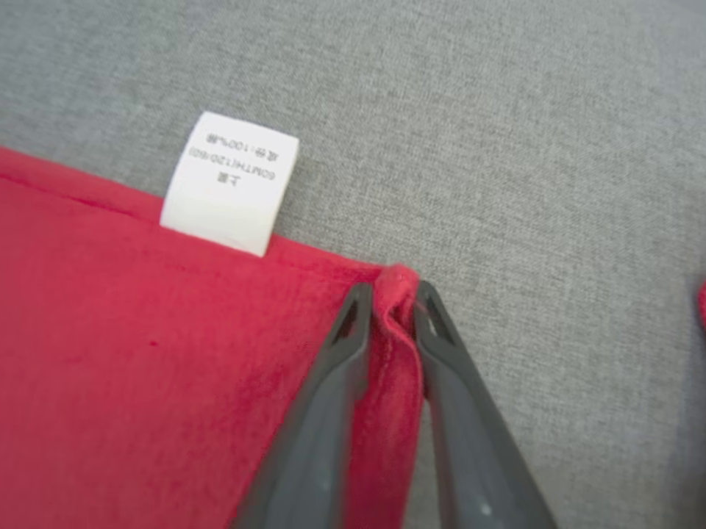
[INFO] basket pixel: Not in this picture
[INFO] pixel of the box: No box in this image
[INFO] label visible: Yes
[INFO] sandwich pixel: Not visible
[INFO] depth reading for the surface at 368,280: 0.098 m
